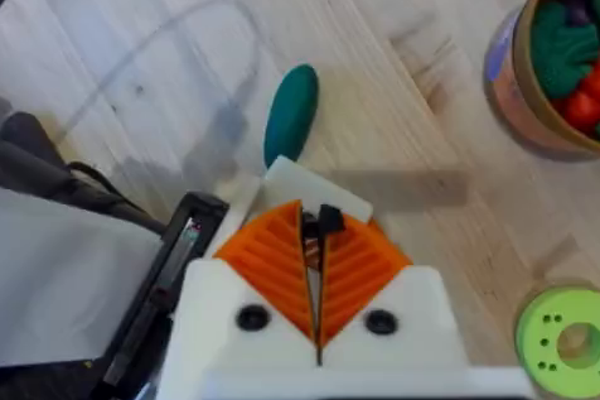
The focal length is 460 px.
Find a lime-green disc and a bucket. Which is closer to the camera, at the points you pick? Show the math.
Lime-green disc: at (581, 375), depth ≈ 36.8 cm
Bucket: at (538, 128), depth ≈ 32.0 cm
Compare the depths: 32.0 < 36.8
Answer: bucket
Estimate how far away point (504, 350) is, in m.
0.388
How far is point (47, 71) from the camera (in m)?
0.392
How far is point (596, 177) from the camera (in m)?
0.382
